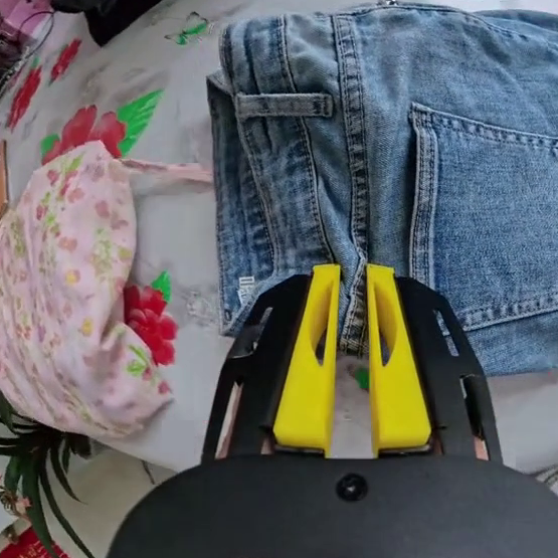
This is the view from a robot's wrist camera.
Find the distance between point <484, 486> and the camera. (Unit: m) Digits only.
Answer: 0.038
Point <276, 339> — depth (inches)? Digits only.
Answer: 3.5
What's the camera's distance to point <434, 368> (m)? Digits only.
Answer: 0.070
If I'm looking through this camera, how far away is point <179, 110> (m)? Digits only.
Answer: 0.224
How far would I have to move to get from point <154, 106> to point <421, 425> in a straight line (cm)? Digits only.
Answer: 30.5
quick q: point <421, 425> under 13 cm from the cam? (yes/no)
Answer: yes
